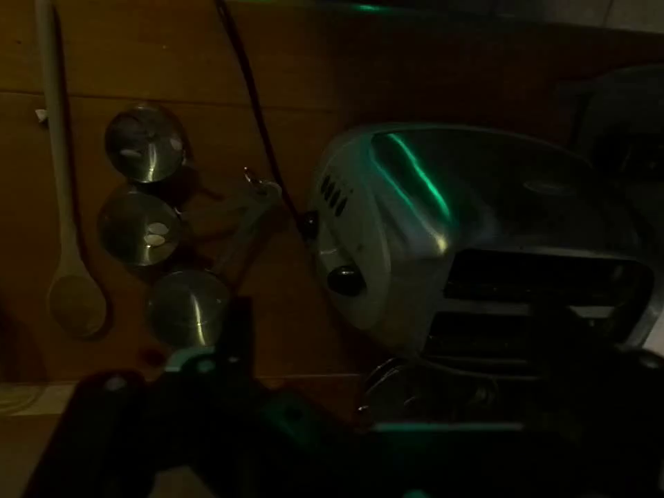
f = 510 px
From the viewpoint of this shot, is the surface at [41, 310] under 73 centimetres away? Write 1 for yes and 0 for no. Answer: 1
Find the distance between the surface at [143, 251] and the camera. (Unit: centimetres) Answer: 45.4 centimetres
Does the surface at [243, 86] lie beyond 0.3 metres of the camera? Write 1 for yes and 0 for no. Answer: 1
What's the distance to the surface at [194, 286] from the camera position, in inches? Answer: 18.5 inches
